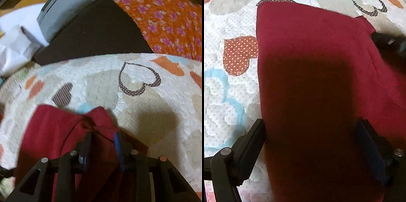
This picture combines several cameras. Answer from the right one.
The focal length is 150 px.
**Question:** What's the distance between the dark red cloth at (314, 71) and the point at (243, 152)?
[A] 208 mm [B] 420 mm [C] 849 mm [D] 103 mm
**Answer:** [D] 103 mm

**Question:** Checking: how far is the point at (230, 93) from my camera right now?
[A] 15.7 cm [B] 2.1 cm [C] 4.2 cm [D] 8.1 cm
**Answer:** [A] 15.7 cm

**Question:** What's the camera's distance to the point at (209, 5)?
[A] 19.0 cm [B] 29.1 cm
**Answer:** [A] 19.0 cm

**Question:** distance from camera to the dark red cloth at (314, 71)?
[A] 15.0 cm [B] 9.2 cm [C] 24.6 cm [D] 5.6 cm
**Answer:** [A] 15.0 cm

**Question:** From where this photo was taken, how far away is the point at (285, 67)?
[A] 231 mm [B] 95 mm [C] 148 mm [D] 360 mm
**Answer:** [C] 148 mm

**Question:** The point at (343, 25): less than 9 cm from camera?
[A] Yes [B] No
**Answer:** [B] No

